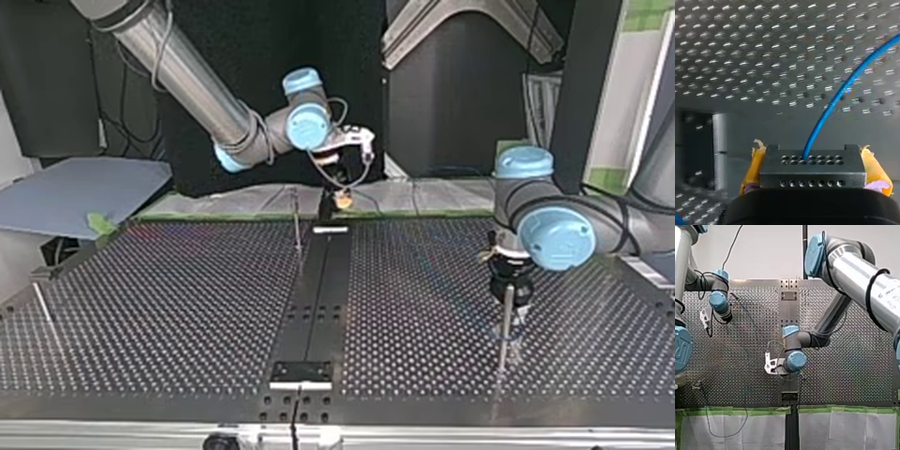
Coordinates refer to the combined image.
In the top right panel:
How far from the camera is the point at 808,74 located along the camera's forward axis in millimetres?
297

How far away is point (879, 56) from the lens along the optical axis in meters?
0.27

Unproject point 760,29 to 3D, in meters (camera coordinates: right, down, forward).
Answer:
(-0.028, -0.089, 0.310)

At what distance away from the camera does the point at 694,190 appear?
37.6 centimetres

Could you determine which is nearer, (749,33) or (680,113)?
(749,33)

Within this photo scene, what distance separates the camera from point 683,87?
359 millimetres

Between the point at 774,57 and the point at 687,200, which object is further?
the point at 687,200

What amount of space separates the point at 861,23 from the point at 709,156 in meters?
0.23

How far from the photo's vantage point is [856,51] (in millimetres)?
275

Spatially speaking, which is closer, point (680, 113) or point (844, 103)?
point (844, 103)

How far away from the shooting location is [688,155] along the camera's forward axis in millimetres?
368

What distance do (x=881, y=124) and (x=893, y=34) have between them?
0.283 ft

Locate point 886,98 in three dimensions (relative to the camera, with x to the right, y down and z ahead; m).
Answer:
(0.097, -0.013, 0.271)

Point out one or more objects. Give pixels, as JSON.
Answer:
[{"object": "connector", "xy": [812, 171]}, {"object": "blue cable", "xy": [851, 79]}]

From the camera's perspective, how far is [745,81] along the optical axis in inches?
12.80

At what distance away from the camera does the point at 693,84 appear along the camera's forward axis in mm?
353

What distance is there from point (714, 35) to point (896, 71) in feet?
0.67

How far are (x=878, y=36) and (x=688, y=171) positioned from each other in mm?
280
